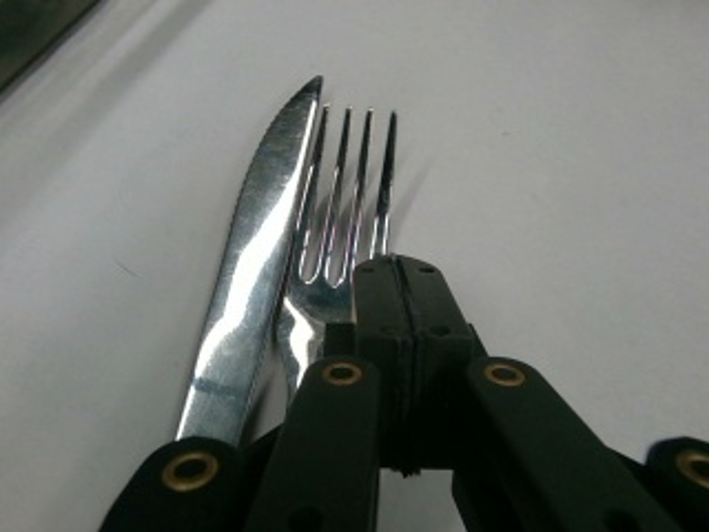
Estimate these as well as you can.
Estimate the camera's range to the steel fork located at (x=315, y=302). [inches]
3.8 in

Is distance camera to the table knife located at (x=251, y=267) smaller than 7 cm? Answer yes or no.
no

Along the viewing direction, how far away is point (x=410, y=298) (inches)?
3.4 in

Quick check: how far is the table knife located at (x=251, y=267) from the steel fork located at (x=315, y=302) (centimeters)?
1.6 cm

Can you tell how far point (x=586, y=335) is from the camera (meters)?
0.115 m

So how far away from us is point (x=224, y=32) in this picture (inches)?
6.0 in

